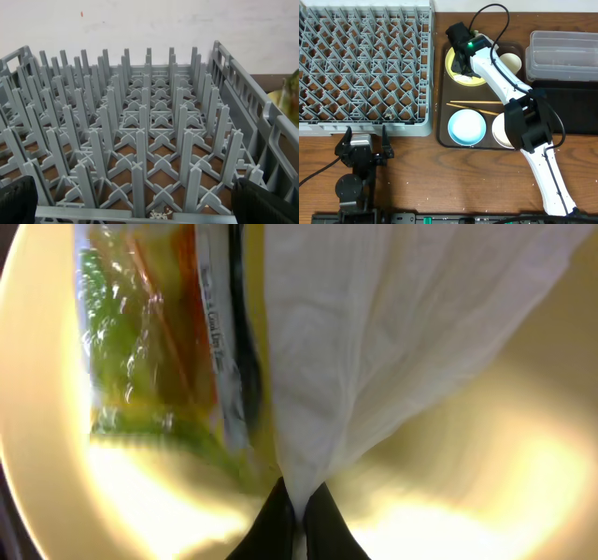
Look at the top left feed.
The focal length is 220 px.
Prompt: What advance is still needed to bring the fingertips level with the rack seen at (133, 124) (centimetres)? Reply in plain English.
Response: Along the gripper's pointing direction, the rack seen at (133, 124) lies ahead of the fingertips by 26.9cm.

